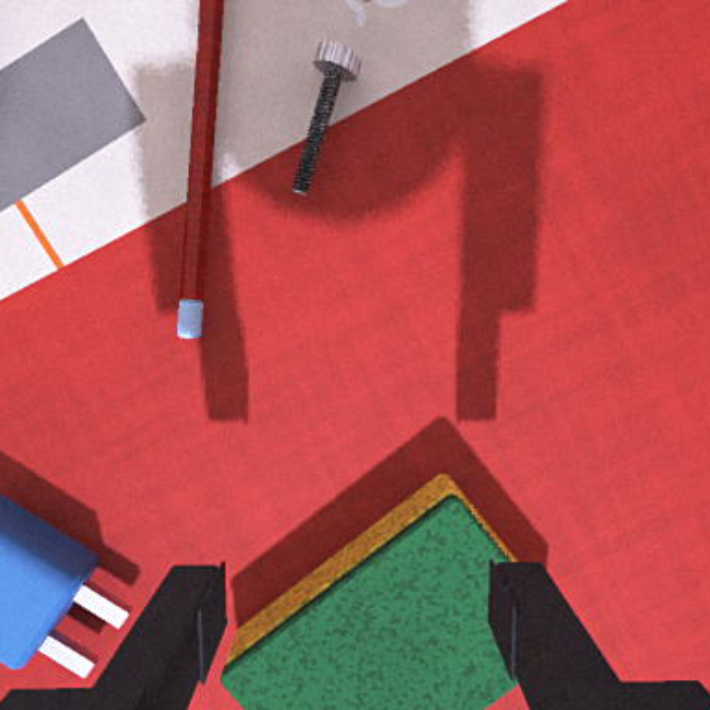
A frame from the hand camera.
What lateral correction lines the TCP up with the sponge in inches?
Right by 0.3 inches
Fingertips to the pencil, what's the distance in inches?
About 5.4 inches
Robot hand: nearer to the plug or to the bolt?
The plug
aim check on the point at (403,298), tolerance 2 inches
No
